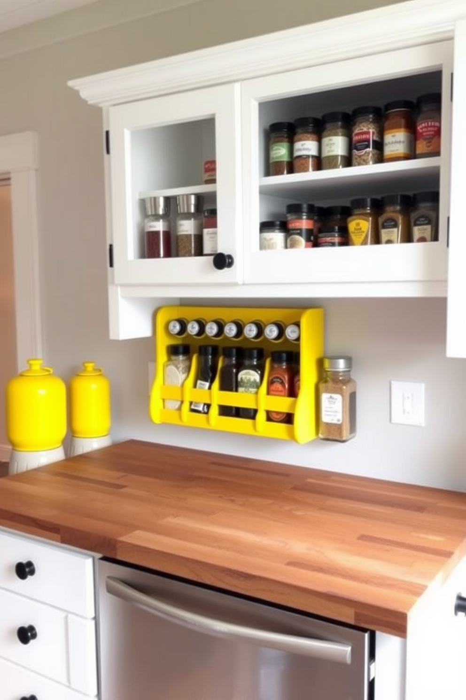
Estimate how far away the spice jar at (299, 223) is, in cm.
150.0
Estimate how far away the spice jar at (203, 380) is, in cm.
182.6
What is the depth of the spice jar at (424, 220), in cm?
134.8
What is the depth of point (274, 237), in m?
1.511
